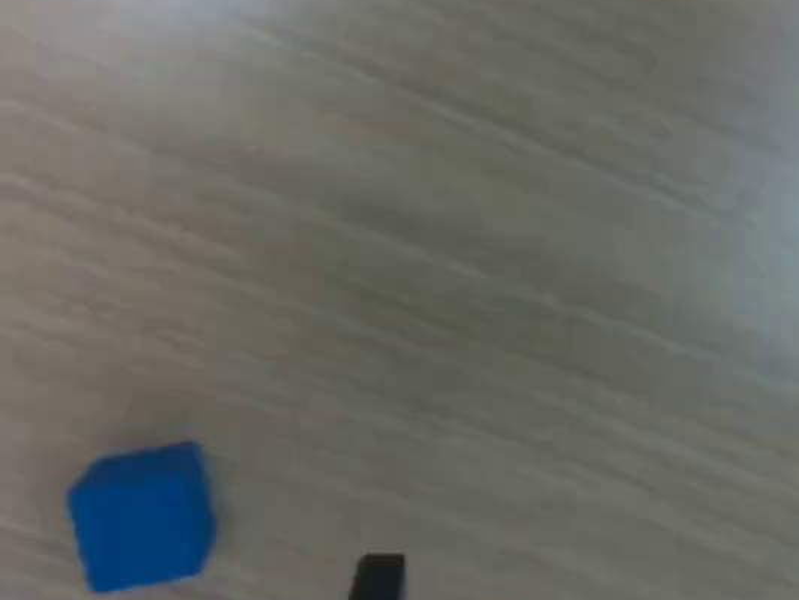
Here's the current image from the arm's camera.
What's the blue cube's width?
A) 0.8 inches
B) 1.2 inches
C) 1.7 inches
B
Need depth of the blue cube from the camera.
A) 39.5 inches
B) 8.3 inches
C) 18.1 inches
D) 86.2 inches
B
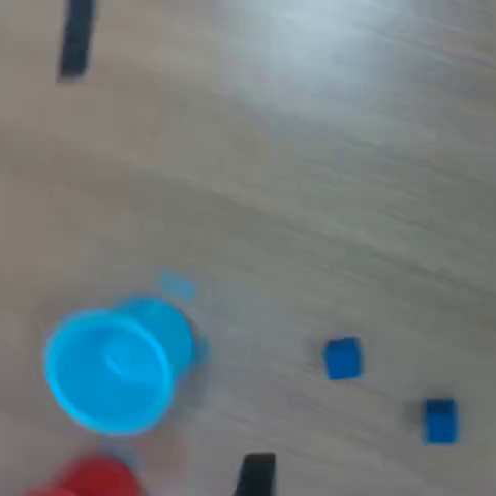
Need depth of the blue cube at 342,355 from the camera.
A) 19.6 inches
B) 10.2 inches
C) 37.7 inches
A
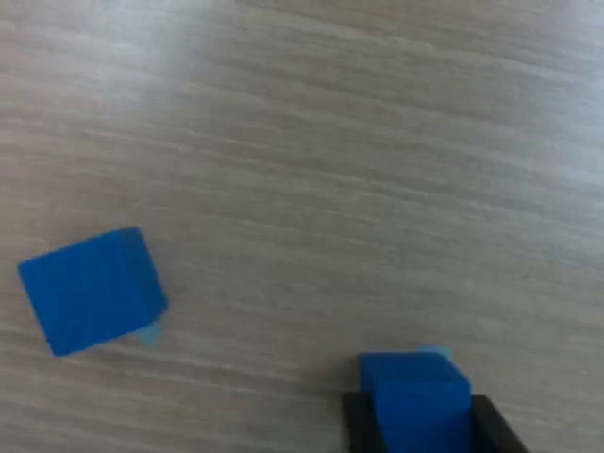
Need depth of the blue cube at 95,292 from the camera.
A) 5.6 inches
B) 12.3 inches
C) 3.8 inches
D) 8.3 inches
A
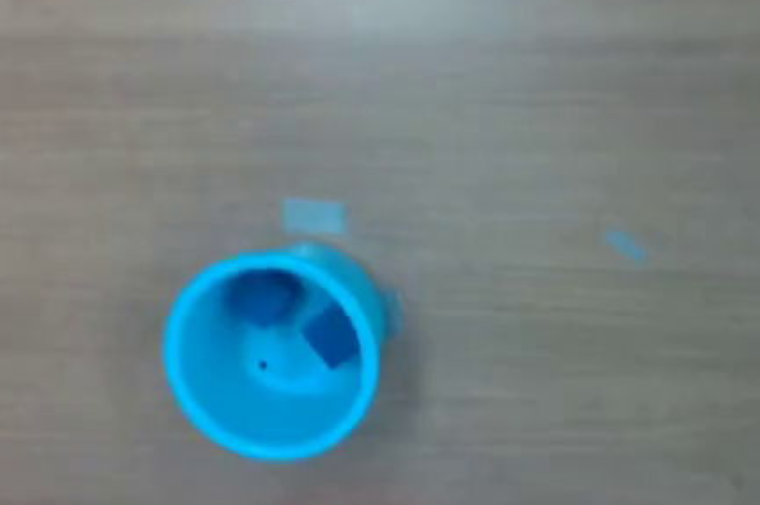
Need depth of the blue bin from the camera.
A) 22.4 inches
B) 39.5 inches
A
